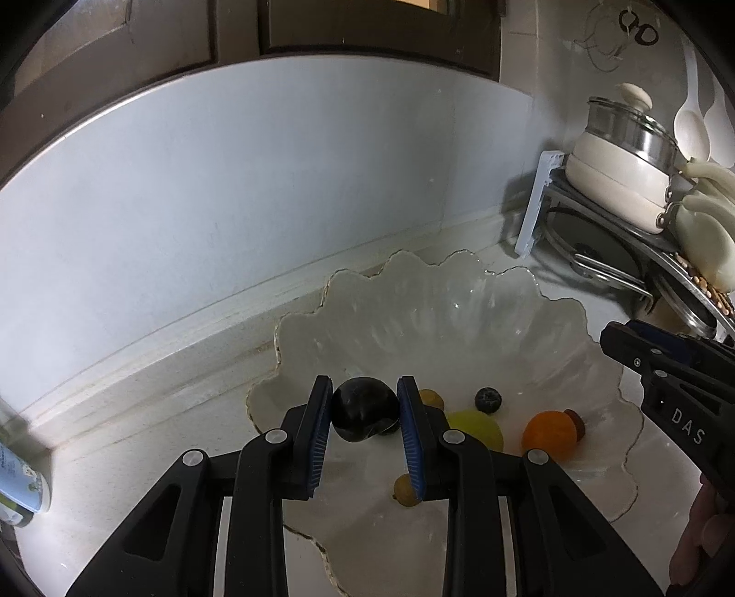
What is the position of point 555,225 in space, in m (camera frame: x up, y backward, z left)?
(0.154, -0.411, -0.348)

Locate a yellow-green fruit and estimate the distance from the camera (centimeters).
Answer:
(478,425), 15.5 centimeters

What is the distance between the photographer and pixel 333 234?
0.836 feet

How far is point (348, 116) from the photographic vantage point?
0.187 meters

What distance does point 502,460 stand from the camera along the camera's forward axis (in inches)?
2.62

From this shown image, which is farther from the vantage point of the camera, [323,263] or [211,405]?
[323,263]

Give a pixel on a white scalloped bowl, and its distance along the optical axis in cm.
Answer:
[460,322], 25.5 cm

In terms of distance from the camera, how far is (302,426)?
0.082 m

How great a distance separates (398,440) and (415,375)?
60mm

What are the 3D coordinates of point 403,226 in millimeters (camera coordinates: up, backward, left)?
(93, -298, -43)

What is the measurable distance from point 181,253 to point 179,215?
0.031 meters

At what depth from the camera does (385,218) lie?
10.95 inches

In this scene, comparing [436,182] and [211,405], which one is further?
[436,182]

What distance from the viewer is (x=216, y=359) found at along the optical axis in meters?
0.241

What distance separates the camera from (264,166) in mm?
180

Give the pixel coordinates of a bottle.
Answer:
(20, 481)

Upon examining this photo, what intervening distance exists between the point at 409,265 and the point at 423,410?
0.180 meters

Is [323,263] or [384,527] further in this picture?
[323,263]

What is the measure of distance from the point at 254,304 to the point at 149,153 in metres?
0.161

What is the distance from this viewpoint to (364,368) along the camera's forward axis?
9.16 inches

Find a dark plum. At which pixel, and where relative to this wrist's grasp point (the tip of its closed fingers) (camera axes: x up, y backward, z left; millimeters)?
(362, 407), offset (-3, 25, 0)

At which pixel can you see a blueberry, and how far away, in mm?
[488,398], 202 mm
